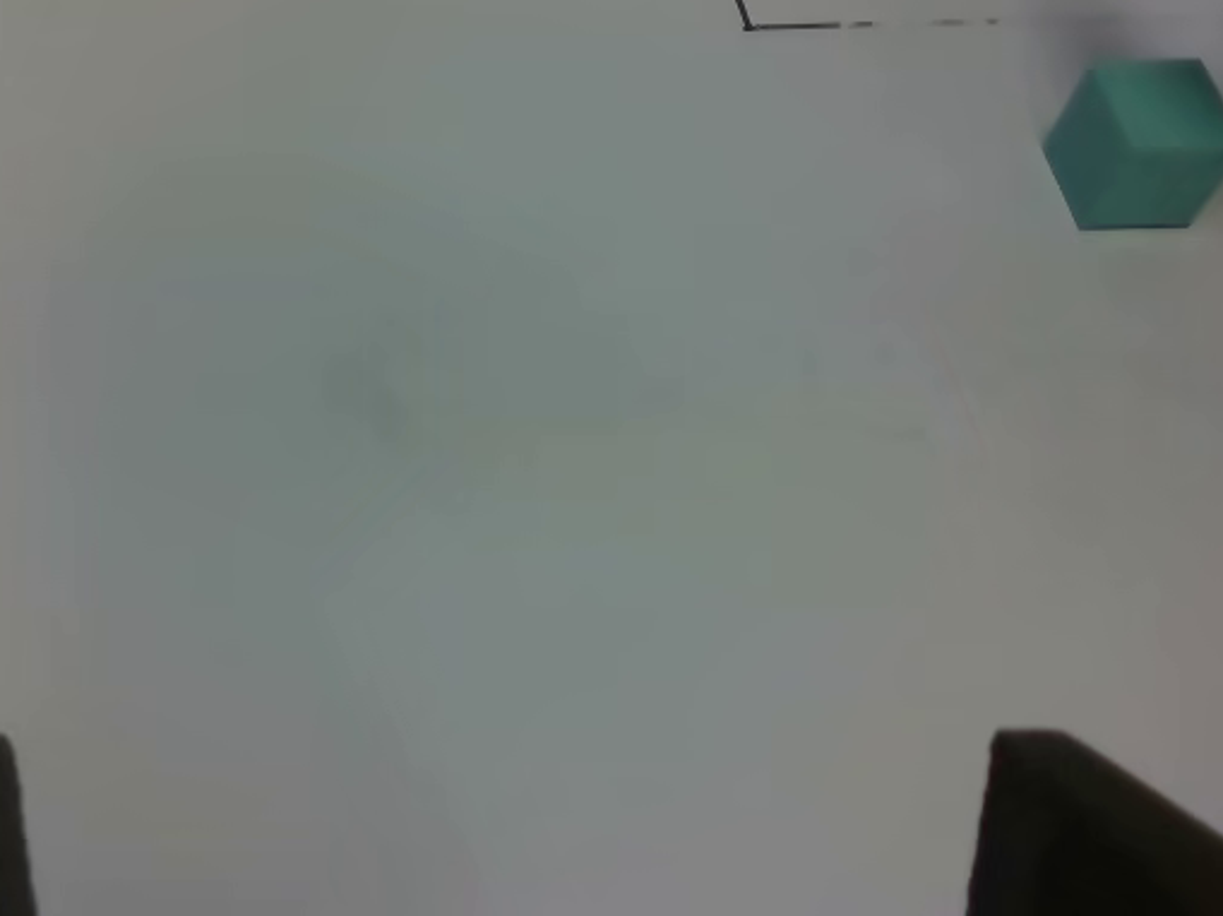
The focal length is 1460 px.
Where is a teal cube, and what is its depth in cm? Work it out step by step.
Location: (1140, 150)
Edge pixels: (1138, 61), (1138, 227)
Size in pixels = 227 - 61 = 166 px
Real size ≈ 5.1 cm
Distance from the camera = focal length * real size / size in pixels = 1460 * 5.1 / 166 = 44.9 cm
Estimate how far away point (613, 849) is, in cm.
34.2
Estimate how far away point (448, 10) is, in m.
0.510
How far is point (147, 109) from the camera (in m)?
0.475
